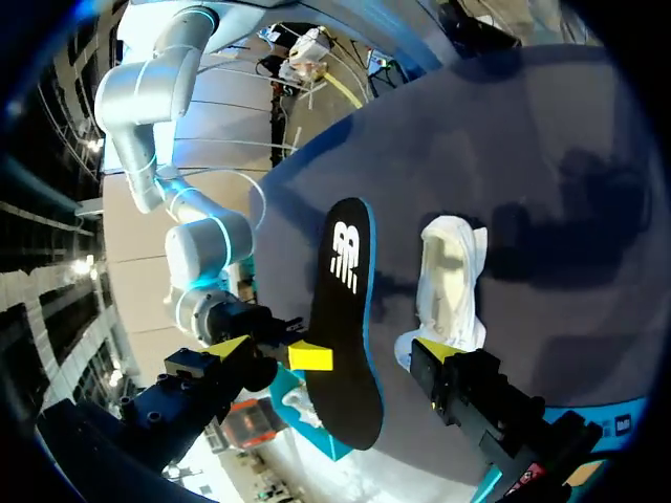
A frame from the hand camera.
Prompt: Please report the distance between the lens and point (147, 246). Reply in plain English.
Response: Looks like 147.2 cm.

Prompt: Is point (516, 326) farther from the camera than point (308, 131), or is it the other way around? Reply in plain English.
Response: Probably point (308, 131).

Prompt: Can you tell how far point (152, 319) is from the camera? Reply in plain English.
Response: 158.9 cm from the camera.

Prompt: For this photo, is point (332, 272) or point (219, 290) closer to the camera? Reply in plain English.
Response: Point (332, 272), it seems.

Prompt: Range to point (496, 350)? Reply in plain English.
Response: Around 27.9 cm.

